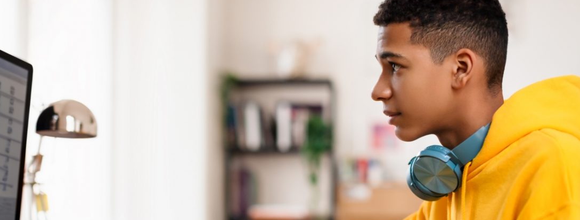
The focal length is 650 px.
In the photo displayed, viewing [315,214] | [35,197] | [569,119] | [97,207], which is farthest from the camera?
[315,214]

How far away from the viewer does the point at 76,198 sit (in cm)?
296

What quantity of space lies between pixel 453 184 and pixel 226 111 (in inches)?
123

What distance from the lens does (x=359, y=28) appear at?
4.42m

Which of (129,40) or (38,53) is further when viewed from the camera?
(129,40)

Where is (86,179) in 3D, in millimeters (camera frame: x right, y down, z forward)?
(-974, 333, 3089)

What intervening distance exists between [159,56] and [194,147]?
0.56 m

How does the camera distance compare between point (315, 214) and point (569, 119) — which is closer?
point (569, 119)

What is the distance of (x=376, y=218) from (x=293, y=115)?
845mm

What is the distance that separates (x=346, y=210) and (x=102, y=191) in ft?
5.15

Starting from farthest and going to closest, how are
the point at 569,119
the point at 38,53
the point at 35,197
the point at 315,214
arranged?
the point at 315,214 → the point at 38,53 → the point at 35,197 → the point at 569,119

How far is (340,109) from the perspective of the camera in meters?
4.44

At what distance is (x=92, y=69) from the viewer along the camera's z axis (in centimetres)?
317

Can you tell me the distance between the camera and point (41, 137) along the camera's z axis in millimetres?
1450

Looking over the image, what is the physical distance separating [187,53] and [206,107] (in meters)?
0.33

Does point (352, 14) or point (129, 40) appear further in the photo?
point (352, 14)

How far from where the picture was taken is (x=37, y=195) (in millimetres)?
1496

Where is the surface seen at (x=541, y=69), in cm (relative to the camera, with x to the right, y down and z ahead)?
(165, -27, 429)

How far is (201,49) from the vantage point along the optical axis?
376cm

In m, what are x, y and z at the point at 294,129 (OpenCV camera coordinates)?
(0.03, 0.13, 4.19)

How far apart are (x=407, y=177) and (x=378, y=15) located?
31 centimetres

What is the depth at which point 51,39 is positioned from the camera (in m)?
2.74

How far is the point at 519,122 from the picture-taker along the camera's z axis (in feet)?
3.52
